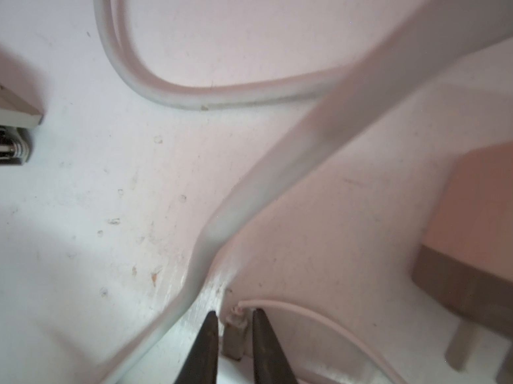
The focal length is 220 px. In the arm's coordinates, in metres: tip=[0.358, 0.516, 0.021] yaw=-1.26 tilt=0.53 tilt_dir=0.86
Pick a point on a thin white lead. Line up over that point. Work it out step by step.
Thin white lead: pixel (311, 311)
Where the gripper would land: (240, 319)
Error right in the picture: about 0.030 m
Error up in the picture: about 0.006 m
Picture right, in the arm's axes = (cos(yaw), sin(yaw)) = (cos(-1.26), sin(-1.26)) = (0.306, -0.952)
Picture up, in the arm's axes = (-sin(yaw), cos(yaw)) = (0.952, 0.306)
Move = error right * picture right + error up * picture up = 0.030 * (0.306, -0.952) + 0.006 * (0.952, 0.306) = (0.015, -0.027) m
Goal = tip + move = (0.358, 0.516) + (0.015, -0.027) = (0.373, 0.489) m
Length of the move = sqrt(0.015^2 + (-0.027)^2) = 0.031 m
Already lined up (within 0.02 m)? 0.031 >= 0.02, so no
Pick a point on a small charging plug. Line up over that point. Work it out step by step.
Small charging plug: pixel (234, 335)
Where the gripper would land: (240, 319)
Error right in the picture: about -0.002 m
Error up in the picture: about -0.008 m
Picture right, in the arm's axes = (cos(yaw), sin(yaw)) = (cos(-1.26), sin(-1.26)) = (0.306, -0.952)
Picture up, in the arm's axes = (-sin(yaw), cos(yaw)) = (0.952, 0.306)
Move = error right * picture right + error up * picture up = -0.002 * (0.306, -0.952) + (-0.008) * (0.952, 0.306) = (-0.008, -0.001) m
Goal = tip + move = (0.358, 0.516) + (-0.008, -0.001) = (0.350, 0.515) m
Length of the move = sqrt((-0.008)^2 + (-0.001)^2) = 0.008 m
Already lined up (within 0.02 m)? 0.008 < 0.02, so yes
